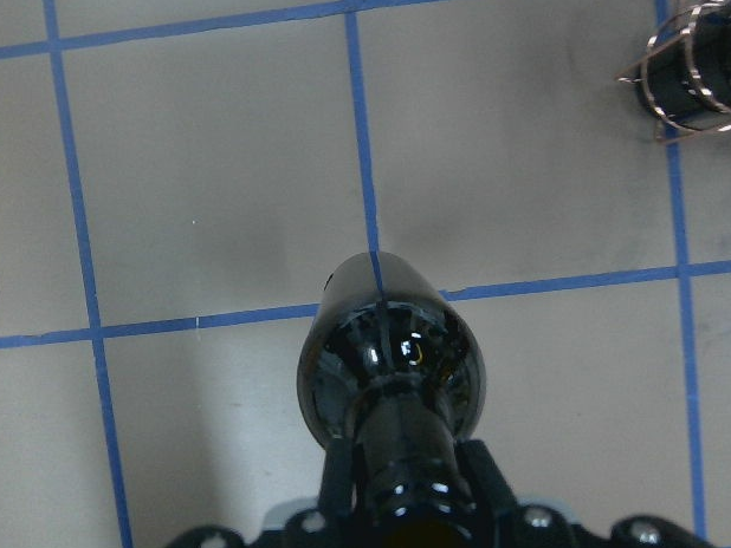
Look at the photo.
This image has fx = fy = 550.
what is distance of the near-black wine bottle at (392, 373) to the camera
7.1 inches.
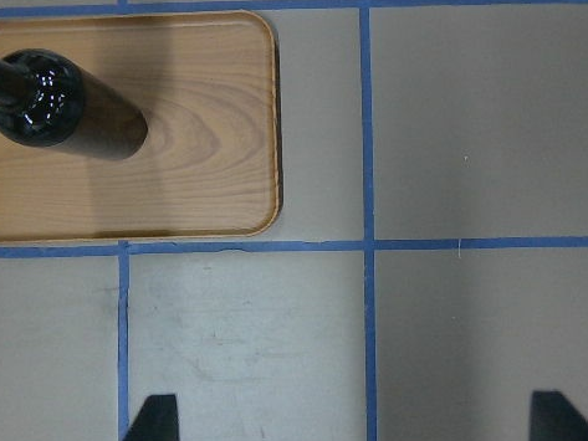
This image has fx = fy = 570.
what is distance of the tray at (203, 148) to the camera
22.2 inches.
